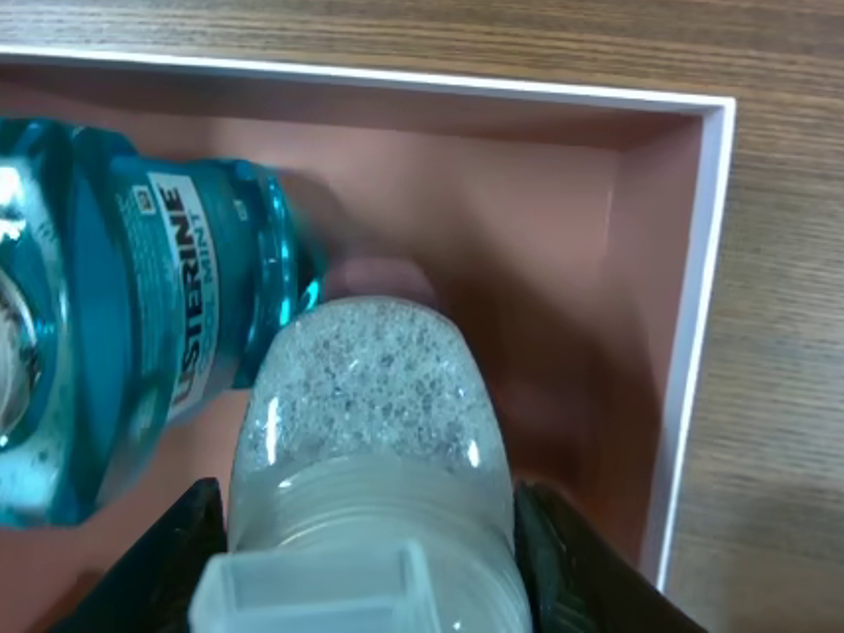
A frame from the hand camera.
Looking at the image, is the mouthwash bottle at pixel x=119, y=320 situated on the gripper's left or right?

left

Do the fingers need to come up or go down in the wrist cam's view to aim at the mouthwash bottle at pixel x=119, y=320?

up

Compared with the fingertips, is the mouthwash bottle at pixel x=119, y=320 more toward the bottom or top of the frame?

top

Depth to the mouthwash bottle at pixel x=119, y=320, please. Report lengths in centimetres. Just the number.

11.2

